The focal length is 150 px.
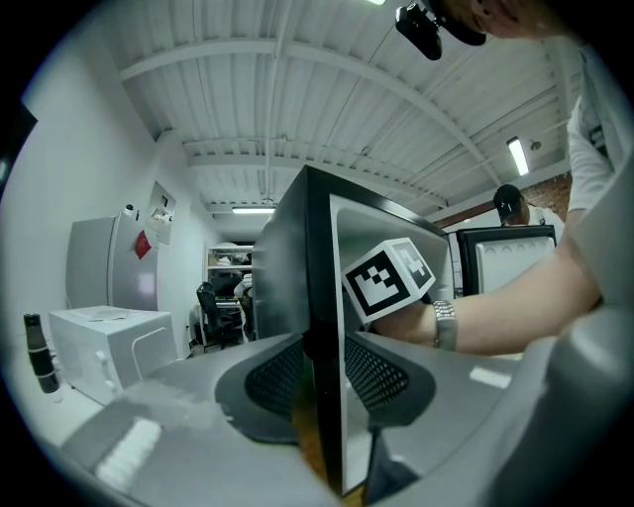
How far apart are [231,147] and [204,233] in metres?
1.989

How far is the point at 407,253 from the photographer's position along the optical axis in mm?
147

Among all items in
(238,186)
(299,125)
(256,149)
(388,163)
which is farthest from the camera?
(238,186)

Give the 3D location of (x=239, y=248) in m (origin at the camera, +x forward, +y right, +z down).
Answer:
(3.161, -1.928, -0.232)

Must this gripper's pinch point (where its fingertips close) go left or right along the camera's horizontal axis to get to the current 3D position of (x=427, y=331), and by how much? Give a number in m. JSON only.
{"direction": "right", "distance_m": 0.104}

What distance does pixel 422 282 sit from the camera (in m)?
0.132

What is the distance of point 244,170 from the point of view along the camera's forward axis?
84.20 inches

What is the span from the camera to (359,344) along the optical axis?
3.65 inches

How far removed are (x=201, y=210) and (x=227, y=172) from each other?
1080 millimetres

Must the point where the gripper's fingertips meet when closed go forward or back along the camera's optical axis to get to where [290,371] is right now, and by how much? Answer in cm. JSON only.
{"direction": "back", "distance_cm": 2.3}

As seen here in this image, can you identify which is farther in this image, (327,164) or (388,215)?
(327,164)

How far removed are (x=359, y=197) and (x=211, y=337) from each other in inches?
125.65

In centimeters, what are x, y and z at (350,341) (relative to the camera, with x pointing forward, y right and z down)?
(10.1, 2.0, 6.1)

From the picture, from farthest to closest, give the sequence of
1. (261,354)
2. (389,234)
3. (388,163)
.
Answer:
(388,163) > (389,234) > (261,354)

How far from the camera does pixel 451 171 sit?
209.6 cm

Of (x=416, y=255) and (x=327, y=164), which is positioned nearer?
(x=416, y=255)

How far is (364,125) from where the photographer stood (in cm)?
145.7

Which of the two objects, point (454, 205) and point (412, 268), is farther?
point (454, 205)

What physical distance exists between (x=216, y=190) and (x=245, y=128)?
1.671 meters

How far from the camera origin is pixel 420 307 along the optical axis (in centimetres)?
14.5

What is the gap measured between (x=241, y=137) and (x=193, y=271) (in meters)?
2.351

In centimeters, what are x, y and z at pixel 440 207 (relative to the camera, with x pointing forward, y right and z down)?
(342.7, 326.1, -141.9)

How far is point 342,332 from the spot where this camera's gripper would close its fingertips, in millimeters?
13

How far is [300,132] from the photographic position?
1557 mm

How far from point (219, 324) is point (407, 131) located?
13.023 feet

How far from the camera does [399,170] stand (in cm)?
231.6

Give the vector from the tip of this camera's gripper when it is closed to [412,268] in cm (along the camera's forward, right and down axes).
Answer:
(2.6, 8.1, -4.3)
